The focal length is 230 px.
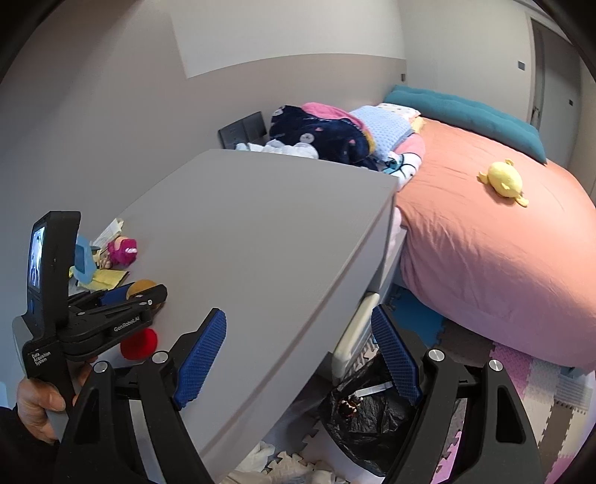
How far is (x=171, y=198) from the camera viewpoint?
390 mm

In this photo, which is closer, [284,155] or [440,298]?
[284,155]

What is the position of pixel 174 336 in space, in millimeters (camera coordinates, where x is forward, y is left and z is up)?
(193, 122, -85)

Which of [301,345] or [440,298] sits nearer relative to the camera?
[301,345]

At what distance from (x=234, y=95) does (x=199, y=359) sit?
0.678 m

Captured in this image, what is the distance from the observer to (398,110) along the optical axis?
1.151 meters

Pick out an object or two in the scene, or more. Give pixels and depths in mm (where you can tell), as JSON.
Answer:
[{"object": "black trash bag", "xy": [367, 428], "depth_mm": 599}, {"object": "yellow plush", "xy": [505, 180]}, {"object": "salmon cover", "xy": [503, 241]}]

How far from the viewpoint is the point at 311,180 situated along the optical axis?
1.110 ft

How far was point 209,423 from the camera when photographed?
0.441 feet

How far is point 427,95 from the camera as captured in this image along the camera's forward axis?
49.18 inches

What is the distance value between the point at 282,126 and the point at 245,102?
0.143 metres

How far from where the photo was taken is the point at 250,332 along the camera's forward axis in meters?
0.189

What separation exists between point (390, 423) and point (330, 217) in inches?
30.62

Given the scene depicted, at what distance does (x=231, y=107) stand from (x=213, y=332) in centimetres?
65.0

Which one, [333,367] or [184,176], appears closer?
[184,176]

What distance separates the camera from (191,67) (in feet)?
1.262

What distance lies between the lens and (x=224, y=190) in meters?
0.367

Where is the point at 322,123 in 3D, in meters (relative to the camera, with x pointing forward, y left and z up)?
(0.551, -0.067, 0.345)
